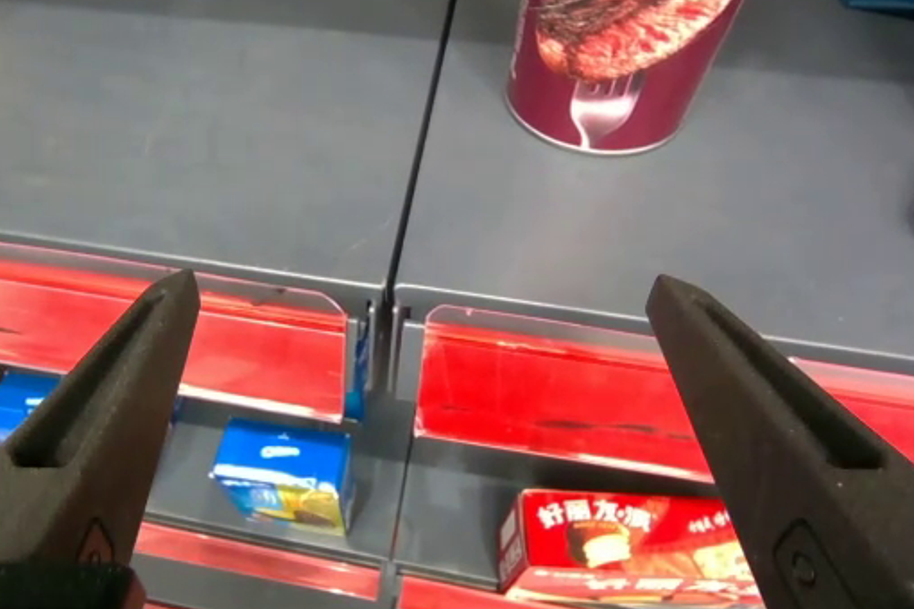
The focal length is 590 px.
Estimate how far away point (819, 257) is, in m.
0.194
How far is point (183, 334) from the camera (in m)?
0.114
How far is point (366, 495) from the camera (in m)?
0.578
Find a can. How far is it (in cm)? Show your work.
Location: (613, 52)
Opposite edges: (509, 70), (707, 70)
Size in the image = 707 - 509 = 198 px
True size: about 6.8 cm
Depth = focal length * true size / size in the image = 590 * 6.8 / 198 = 20.3 cm
